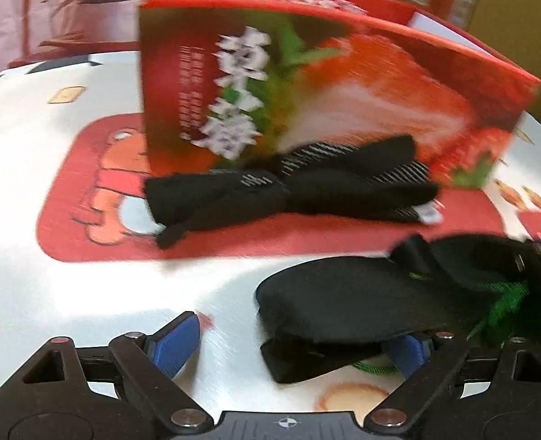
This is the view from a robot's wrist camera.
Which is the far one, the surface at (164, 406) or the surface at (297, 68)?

The surface at (297, 68).

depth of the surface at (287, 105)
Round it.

About 19 cm.

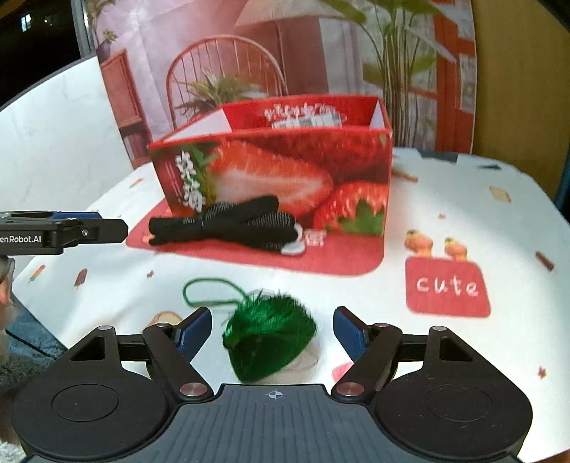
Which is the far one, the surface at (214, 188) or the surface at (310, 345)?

The surface at (214, 188).

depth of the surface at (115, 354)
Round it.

About 7 cm.

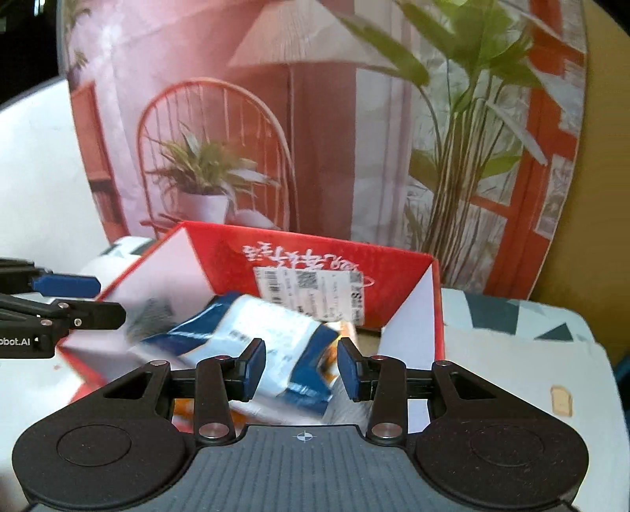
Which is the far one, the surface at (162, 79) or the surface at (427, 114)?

The surface at (162, 79).

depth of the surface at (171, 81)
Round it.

About 47 cm.

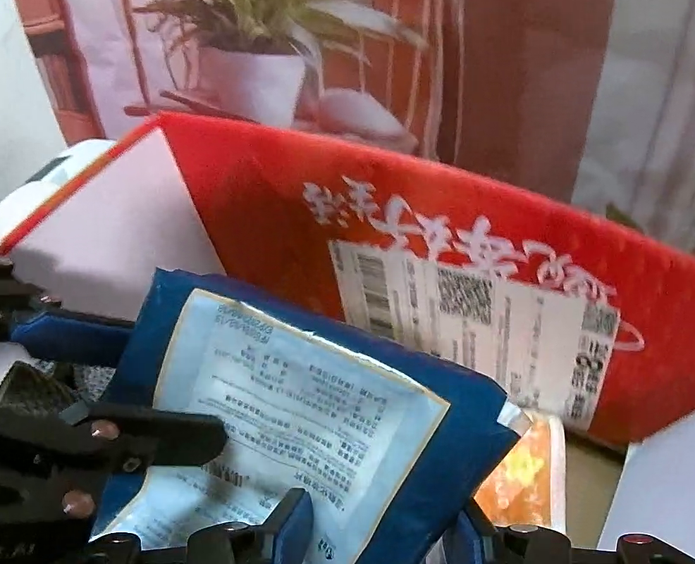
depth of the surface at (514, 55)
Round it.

About 37 cm.

